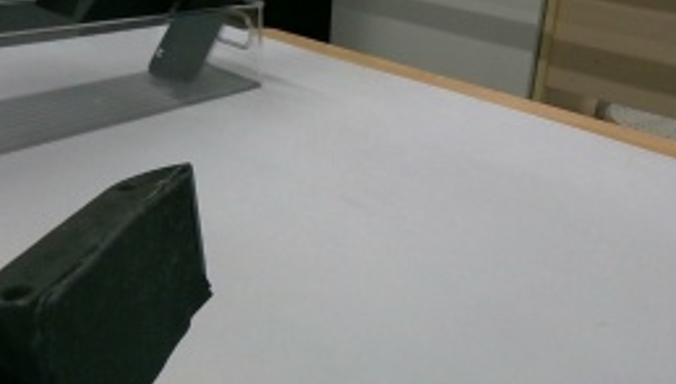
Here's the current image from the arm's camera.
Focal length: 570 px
Which is closer to where the photo was taken from, the case near (191, 37) or the surface at (285, 24)?
The case near (191, 37)

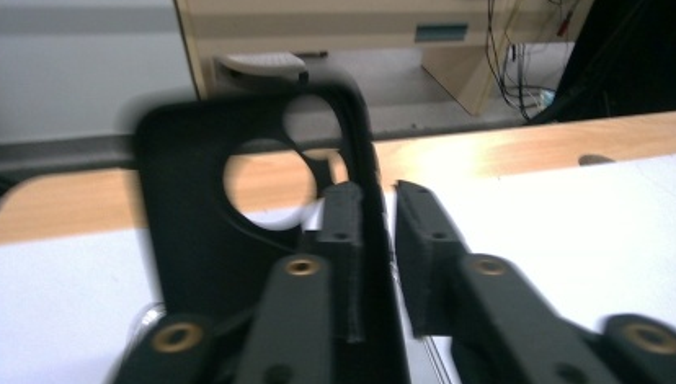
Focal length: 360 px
Which is closer to where the photo was taken from, the surface at (98, 115) or the black phone case near (188, 232)?
The black phone case near (188, 232)

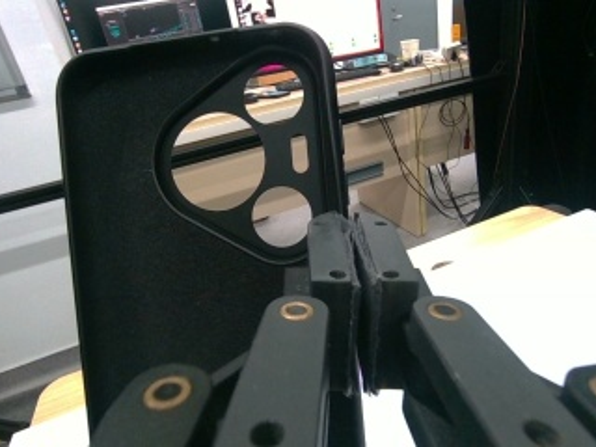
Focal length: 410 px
Which is closer to where the photo was taken from, the surface at (373, 133) or the surface at (60, 43)?
The surface at (60, 43)

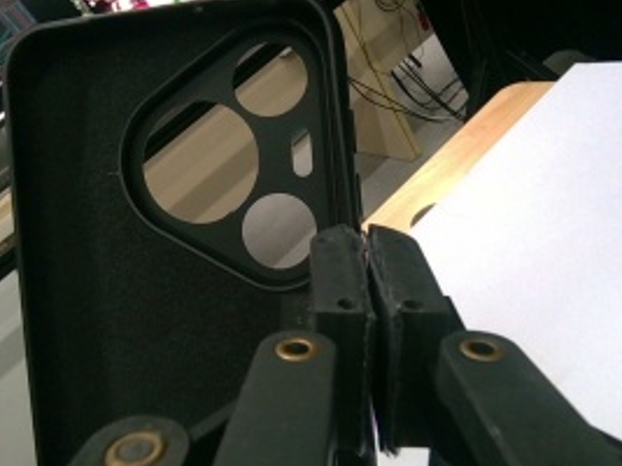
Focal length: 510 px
Which is closer to where the photo was taken from, the surface at (415, 10) or the surface at (585, 346)?
The surface at (585, 346)

